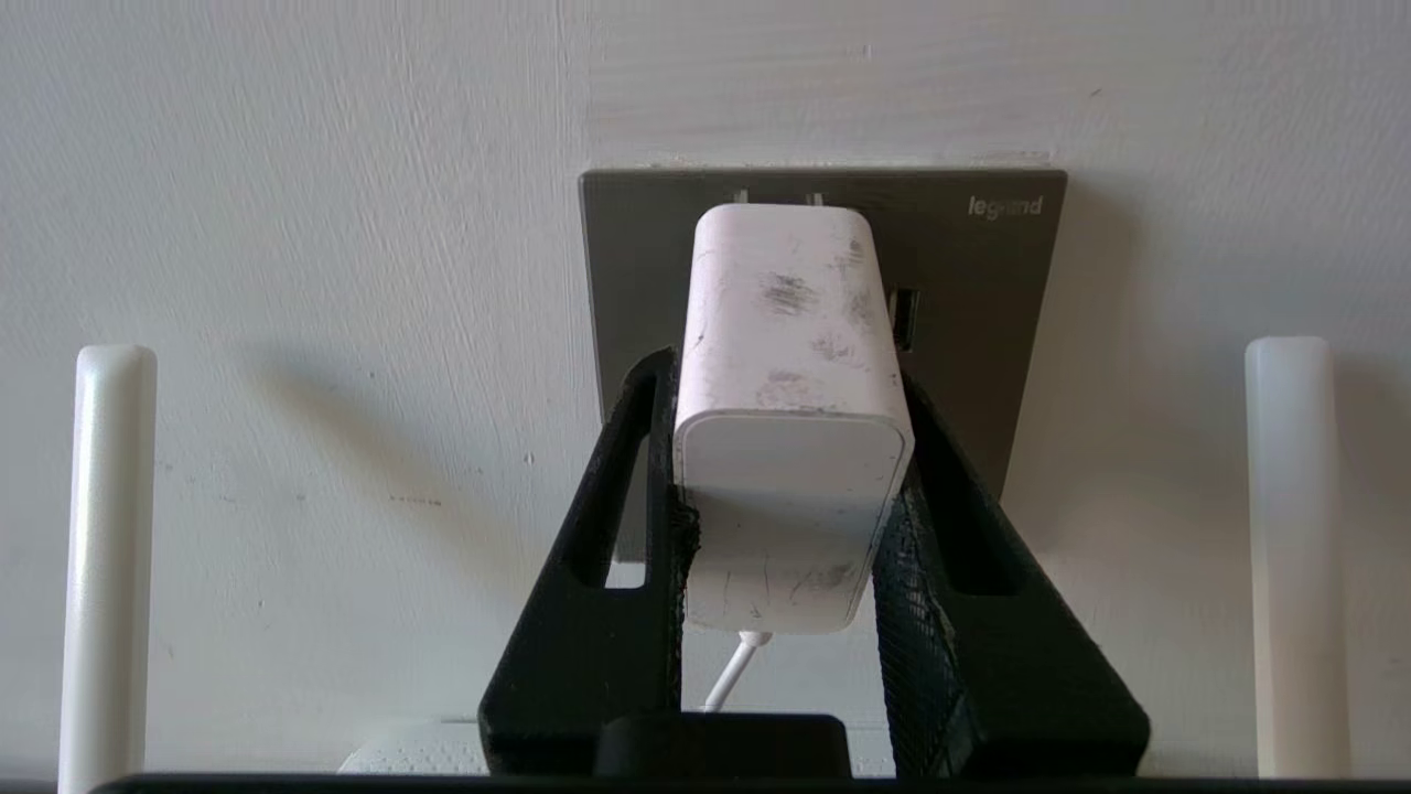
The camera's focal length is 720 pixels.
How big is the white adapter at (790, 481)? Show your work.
True size ~ 6.7 cm
Endpoints: (783, 632), (805, 206)
Size in the image = sqrt((805 - 783)**2 + (632 - 206)**2) = 427 px
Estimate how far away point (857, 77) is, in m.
0.122
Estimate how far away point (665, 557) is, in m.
0.084
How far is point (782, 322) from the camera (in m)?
0.096
